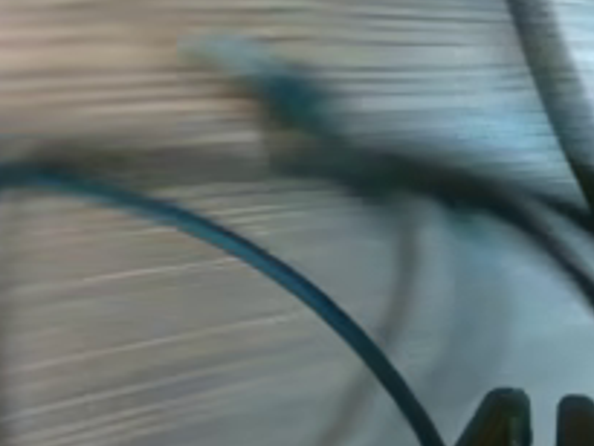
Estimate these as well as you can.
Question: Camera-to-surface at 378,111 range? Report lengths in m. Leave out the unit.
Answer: 0.220

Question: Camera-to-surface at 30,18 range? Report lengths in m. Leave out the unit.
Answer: 0.187

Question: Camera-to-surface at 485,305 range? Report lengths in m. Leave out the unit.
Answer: 0.244

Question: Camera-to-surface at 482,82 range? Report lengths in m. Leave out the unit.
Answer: 0.230

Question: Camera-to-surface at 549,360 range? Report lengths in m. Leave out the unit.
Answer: 0.256

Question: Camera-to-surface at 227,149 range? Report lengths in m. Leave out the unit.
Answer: 0.207

